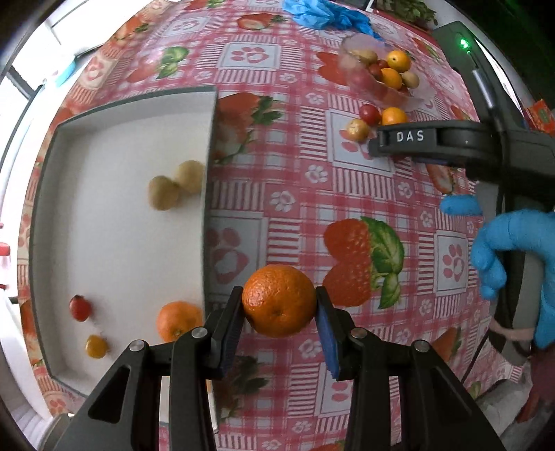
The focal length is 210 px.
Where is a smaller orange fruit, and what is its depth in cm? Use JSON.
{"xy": [392, 78], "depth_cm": 17.9}
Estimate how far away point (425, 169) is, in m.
0.206
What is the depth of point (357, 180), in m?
0.191
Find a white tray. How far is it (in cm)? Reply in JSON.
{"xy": [99, 243], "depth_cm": 14.9}
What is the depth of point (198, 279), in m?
0.160
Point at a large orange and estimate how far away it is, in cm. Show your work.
Location: (278, 295)
Edge pixels: (242, 300), (316, 300)
Size in pixels = 316 - 242 = 74 px
Physical size ≈ 3.6 cm
Depth = focal length · physical size / size in pixels = 210 · 3.6 / 74 = 10.2 cm
